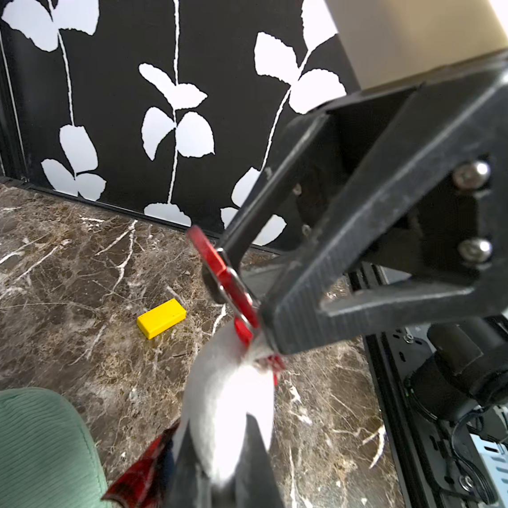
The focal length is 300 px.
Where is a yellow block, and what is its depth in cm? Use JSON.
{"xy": [158, 319], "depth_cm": 38.6}
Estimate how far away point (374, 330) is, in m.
0.08
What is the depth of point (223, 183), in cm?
59.6
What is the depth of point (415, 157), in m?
0.07
